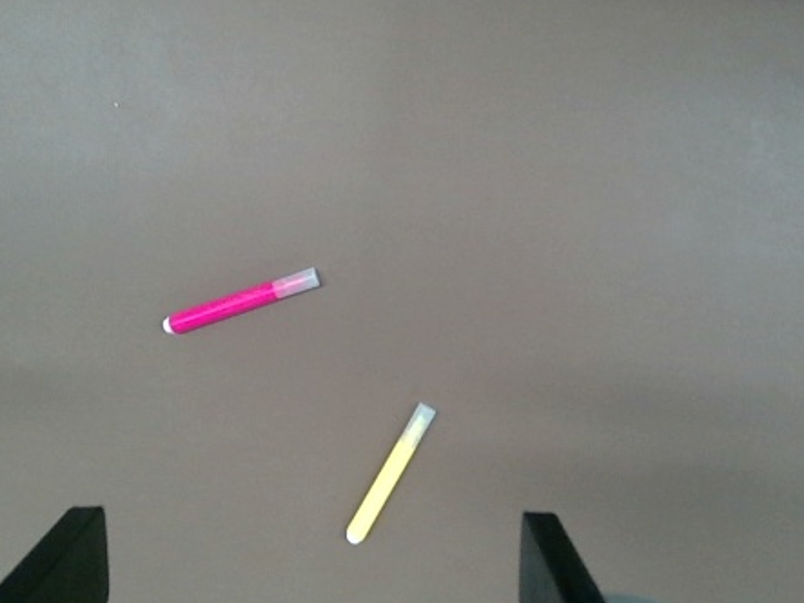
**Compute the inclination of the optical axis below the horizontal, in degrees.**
83

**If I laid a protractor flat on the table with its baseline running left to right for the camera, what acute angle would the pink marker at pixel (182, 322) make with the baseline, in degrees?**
18

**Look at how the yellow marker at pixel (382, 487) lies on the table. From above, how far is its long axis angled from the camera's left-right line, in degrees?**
61

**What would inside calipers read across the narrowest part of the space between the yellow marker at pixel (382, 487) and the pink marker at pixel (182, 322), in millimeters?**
129

